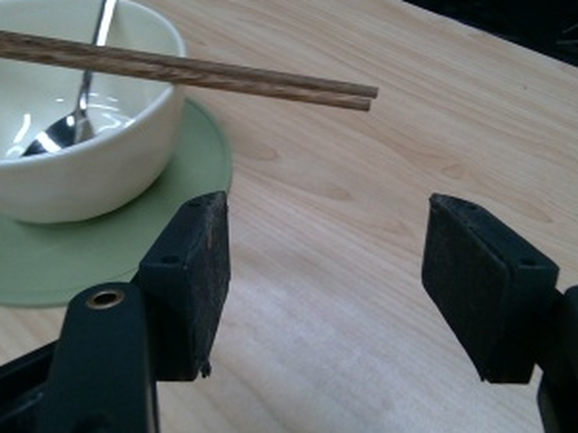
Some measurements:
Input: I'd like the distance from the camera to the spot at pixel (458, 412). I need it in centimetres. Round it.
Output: 16 centimetres.
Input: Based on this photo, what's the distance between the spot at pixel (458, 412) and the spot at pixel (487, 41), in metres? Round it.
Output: 0.30 metres.
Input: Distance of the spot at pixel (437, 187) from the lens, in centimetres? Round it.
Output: 23 centimetres.
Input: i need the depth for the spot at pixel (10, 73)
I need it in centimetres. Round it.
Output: 21 centimetres.
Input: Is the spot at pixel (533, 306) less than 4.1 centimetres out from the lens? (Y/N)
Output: N.
